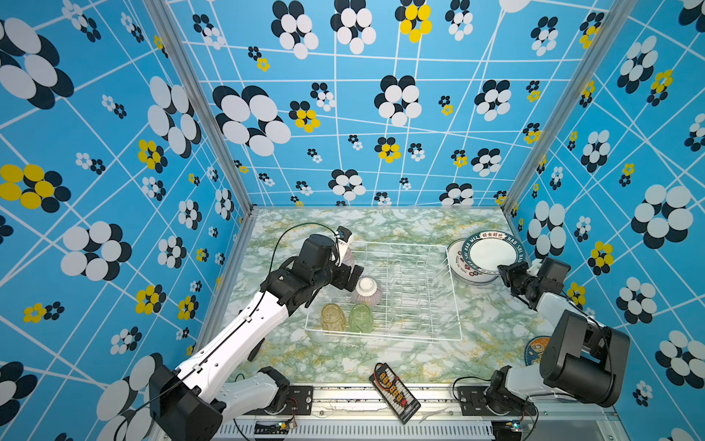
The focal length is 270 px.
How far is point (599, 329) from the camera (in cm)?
47.1
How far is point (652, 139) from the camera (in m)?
0.646
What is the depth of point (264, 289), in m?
0.508
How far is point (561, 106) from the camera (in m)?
0.885
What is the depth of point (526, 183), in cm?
112.3
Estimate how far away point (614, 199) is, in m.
0.744
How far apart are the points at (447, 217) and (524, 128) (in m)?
0.431
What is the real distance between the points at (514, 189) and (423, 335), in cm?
74.5
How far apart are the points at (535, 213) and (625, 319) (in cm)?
47.6
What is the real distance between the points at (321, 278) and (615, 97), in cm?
92.2
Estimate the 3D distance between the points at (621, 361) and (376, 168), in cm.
90.4
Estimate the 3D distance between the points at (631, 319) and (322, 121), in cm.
106.9
